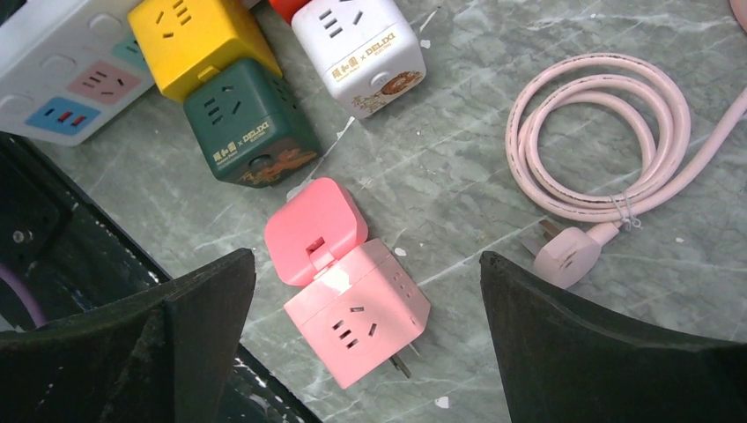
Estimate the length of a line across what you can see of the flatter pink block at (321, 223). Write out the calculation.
Real size ≈ 6.8 cm
Edges: (272, 261), (353, 200)
Apparent size = √((353 − 272)² + (261 − 200)²) = 101 px
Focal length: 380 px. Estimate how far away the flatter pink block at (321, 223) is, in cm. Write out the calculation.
Distance = focal length × real size / apparent size = 380 × 6.8 / 101 = 25.6 cm
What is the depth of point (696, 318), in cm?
22.9
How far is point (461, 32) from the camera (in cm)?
25.4
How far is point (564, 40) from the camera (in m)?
0.242
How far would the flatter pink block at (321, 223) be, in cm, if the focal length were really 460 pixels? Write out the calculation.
Distance = focal length × real size / apparent size = 460 × 6.8 / 101 = 31.0 cm
